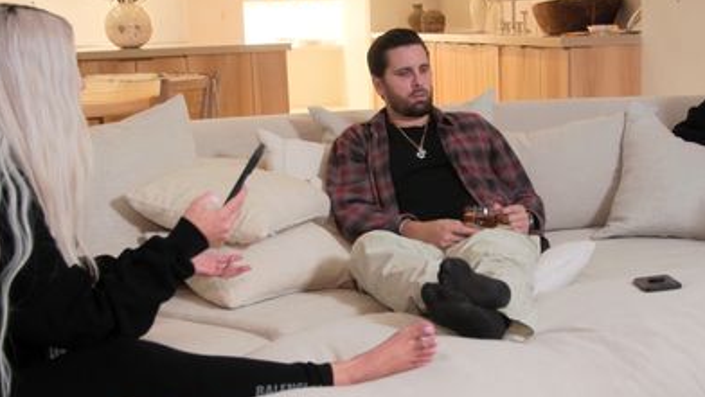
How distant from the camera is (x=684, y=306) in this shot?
236 centimetres

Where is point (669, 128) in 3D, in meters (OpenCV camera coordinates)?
(1.02, -0.23, 3.68)

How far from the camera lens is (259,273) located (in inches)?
108

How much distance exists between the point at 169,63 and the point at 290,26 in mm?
4621

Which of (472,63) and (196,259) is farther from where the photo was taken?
(472,63)

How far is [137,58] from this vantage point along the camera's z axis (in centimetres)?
671

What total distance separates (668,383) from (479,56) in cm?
548

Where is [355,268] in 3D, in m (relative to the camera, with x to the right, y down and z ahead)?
(0.01, 0.17, 2.71)

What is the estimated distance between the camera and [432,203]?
10.7ft

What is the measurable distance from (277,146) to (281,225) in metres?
0.43

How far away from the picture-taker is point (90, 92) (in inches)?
184

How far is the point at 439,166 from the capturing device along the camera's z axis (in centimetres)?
333

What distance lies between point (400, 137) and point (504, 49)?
3.69 meters

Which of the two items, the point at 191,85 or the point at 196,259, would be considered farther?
the point at 191,85

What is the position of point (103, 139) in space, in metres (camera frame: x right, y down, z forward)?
(-0.63, -0.15, 2.99)

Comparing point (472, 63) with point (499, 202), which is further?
point (472, 63)

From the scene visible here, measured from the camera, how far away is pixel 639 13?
244 inches

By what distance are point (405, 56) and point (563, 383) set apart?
151cm

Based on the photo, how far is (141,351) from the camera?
1937mm

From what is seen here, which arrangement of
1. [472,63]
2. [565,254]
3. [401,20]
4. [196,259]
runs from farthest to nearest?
1. [401,20]
2. [472,63]
3. [565,254]
4. [196,259]

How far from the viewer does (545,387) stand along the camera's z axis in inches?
78.7

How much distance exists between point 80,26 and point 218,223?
8.20 m

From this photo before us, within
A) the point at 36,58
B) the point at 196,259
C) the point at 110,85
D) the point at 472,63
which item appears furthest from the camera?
the point at 472,63
